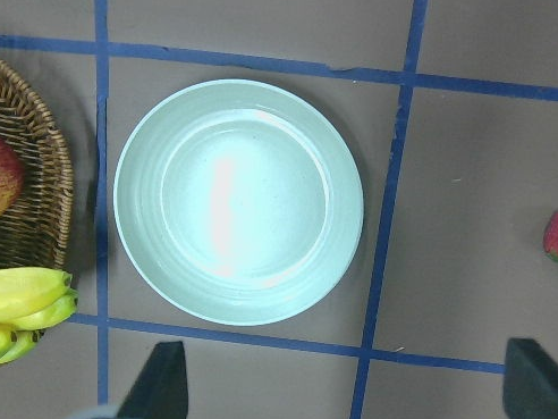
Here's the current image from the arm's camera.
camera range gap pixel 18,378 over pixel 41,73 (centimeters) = 8
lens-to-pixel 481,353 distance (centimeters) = 46
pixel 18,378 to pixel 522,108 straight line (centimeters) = 51
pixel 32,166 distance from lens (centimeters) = 45
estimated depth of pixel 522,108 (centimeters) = 40
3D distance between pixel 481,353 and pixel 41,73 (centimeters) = 44
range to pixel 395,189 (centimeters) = 43
